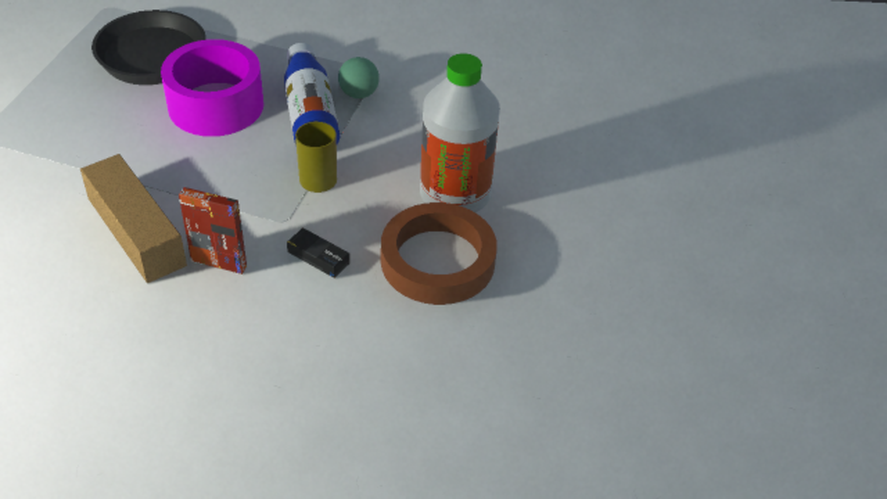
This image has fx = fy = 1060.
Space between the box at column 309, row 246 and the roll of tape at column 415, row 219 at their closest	2.8 cm
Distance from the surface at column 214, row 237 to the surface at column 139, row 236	6.4 cm
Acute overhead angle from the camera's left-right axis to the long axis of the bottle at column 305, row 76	78°
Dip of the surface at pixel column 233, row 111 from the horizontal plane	90°
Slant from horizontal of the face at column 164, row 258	90°
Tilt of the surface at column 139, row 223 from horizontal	0°
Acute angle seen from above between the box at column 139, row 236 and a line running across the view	54°
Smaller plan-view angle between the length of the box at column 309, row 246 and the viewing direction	59°
